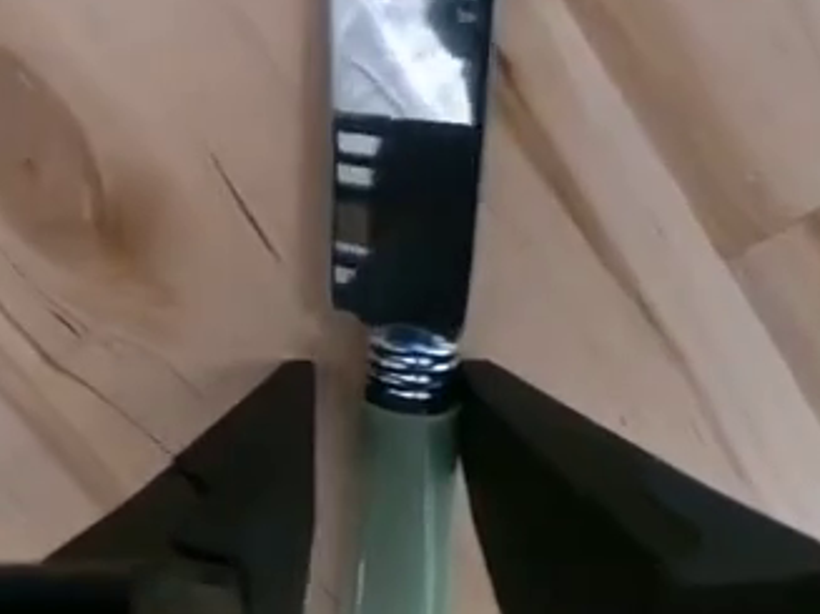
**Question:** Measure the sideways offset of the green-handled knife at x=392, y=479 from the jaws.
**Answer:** left 0.3 cm

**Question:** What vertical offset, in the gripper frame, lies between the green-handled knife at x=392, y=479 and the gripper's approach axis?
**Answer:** down 0.2 cm

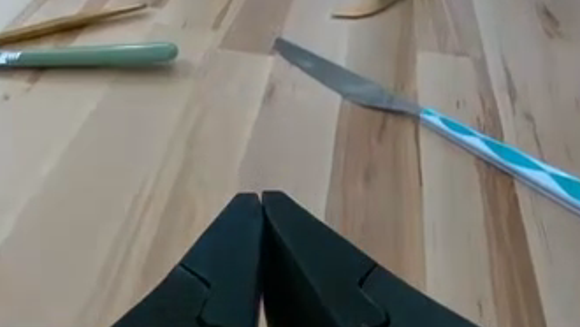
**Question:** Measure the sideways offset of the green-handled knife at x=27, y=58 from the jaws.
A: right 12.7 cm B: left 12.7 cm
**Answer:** B

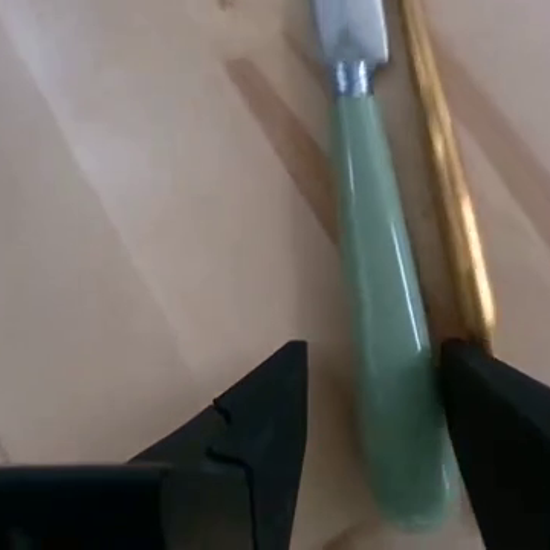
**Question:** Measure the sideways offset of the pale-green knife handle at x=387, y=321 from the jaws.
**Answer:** right 0.2 cm

